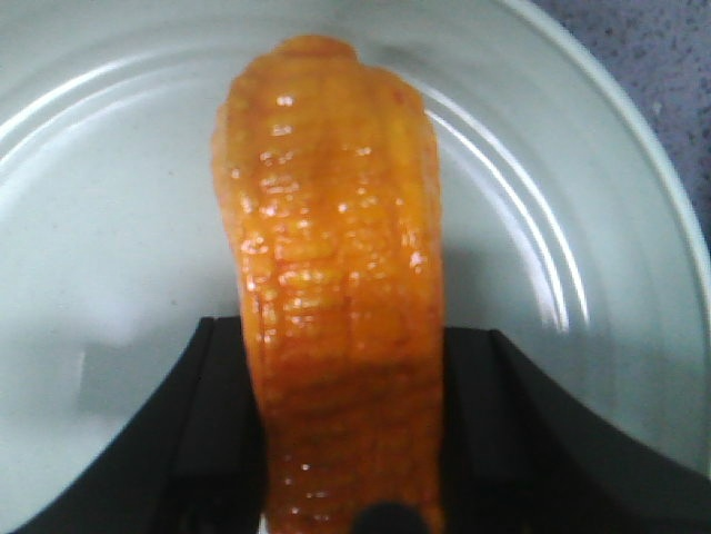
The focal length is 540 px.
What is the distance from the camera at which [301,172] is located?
8.8cm

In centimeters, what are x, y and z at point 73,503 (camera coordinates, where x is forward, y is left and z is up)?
(6.7, 3.5, -3.2)

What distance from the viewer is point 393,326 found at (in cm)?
9.1

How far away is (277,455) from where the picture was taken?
0.092m

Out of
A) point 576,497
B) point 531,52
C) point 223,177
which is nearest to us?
point 576,497

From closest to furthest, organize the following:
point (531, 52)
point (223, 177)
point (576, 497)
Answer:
point (576, 497) → point (223, 177) → point (531, 52)

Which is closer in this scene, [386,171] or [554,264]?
[386,171]

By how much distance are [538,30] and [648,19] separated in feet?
0.149

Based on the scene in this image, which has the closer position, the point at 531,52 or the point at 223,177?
the point at 223,177

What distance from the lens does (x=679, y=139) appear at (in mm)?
140

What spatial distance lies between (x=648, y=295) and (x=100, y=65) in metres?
0.133

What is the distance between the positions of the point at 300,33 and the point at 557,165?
0.066 metres

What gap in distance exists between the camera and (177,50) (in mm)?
120

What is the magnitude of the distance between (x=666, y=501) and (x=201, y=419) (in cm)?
6.3

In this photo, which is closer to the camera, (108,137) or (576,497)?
(576,497)

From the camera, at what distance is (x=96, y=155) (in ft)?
0.398

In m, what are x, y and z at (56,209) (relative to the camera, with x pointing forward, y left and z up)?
(0.121, 0.066, 0.007)

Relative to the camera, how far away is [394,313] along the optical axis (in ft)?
0.300

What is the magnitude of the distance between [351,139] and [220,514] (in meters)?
0.059

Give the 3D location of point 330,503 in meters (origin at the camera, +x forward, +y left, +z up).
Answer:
(0.094, 0.004, -0.044)

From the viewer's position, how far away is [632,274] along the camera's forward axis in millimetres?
129

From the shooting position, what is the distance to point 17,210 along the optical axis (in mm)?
120
